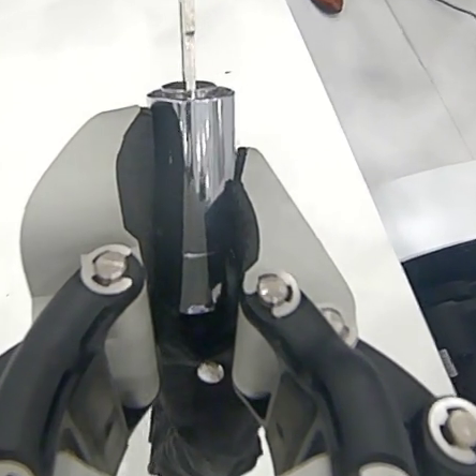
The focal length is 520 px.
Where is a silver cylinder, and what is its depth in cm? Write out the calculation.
Pixel: (198, 123)
Endpoints: (191, 96), (200, 313)
Size in the image = sqrt((200 - 191)**2 + (313 - 96)**2) = 217 px
True size ~ 4.4 cm
Depth = focal length * true size / size in the image = 520 * 4.4 / 217 = 10.5 cm
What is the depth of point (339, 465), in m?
0.064
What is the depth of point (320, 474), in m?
0.063
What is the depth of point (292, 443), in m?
0.080
